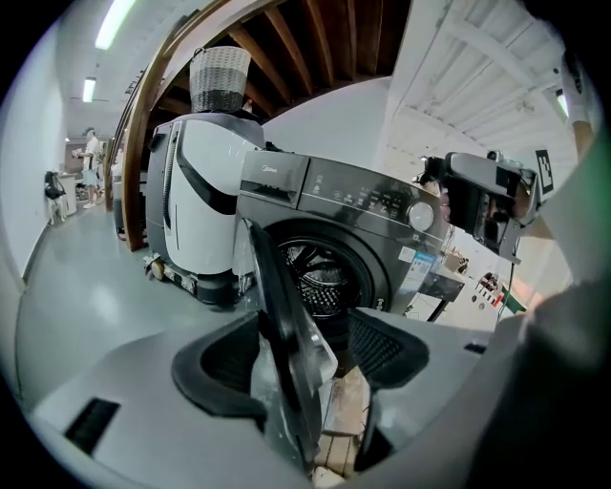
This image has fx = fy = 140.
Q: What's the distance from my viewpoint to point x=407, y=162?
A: 341.5 cm
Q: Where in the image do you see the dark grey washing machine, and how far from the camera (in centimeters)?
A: x=344, y=191, 31.4 cm
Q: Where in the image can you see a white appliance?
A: x=205, y=191
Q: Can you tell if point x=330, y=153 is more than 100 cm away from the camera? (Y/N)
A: Y
